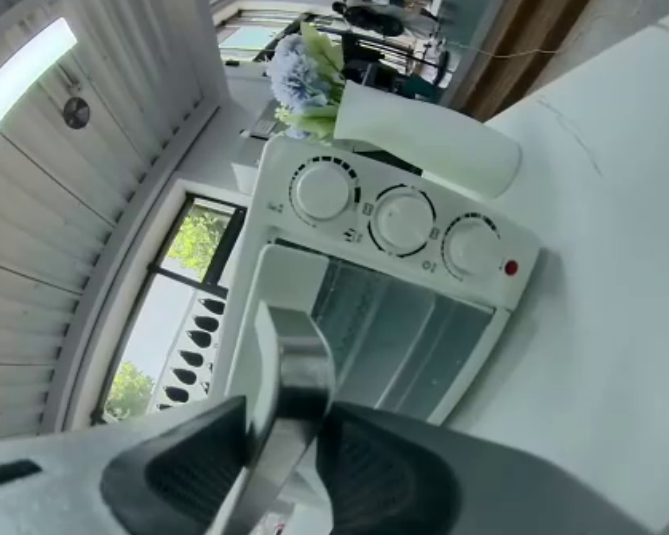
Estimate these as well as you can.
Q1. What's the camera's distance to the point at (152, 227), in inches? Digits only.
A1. 76.5

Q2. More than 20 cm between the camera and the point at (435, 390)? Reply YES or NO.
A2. YES

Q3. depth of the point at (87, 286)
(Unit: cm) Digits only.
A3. 149.6

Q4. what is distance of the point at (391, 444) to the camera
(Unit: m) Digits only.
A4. 0.063

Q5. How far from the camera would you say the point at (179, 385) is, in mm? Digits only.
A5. 1780

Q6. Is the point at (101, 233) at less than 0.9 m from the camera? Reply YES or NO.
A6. NO

